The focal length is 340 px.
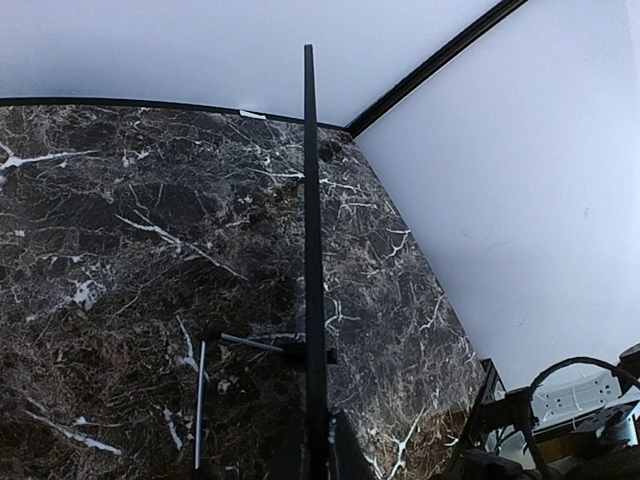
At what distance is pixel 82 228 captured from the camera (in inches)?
11.18

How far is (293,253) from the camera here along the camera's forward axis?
0.477m

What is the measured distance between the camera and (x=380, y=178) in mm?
909

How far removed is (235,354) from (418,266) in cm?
51.4

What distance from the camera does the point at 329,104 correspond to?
0.747m

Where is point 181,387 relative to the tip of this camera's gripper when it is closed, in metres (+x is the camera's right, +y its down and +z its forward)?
(-0.121, 0.080, 0.188)

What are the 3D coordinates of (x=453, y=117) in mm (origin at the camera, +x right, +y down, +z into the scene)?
(351, -306, 761)

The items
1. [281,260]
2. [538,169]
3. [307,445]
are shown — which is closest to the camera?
[307,445]

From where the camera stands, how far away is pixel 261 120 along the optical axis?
598 mm

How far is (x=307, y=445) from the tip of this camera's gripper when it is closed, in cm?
1.5

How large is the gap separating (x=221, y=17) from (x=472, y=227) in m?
0.701

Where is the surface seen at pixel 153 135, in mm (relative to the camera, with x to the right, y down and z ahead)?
(-207, -139, 403)

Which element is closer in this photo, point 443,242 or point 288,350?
point 288,350

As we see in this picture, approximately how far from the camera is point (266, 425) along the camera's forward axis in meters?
0.316

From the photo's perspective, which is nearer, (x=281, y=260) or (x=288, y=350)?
(x=288, y=350)

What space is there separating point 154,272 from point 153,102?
0.871ft

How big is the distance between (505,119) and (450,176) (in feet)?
0.658

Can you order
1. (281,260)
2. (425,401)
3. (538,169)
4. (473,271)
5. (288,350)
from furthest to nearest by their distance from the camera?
1. (473,271)
2. (538,169)
3. (425,401)
4. (281,260)
5. (288,350)

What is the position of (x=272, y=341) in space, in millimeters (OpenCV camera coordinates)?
(-44, 114, 379)

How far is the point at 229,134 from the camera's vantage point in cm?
51.4

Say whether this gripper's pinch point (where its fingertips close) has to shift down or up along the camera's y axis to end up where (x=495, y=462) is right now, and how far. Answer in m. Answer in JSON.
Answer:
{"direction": "down", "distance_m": 0.092}

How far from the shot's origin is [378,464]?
1.243ft

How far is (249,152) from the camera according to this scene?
1.722 feet

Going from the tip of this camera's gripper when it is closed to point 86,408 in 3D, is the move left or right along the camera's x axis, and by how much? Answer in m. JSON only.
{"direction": "left", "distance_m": 0.183}

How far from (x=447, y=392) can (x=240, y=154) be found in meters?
0.558

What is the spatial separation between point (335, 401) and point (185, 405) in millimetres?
192

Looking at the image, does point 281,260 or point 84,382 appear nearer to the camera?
point 84,382
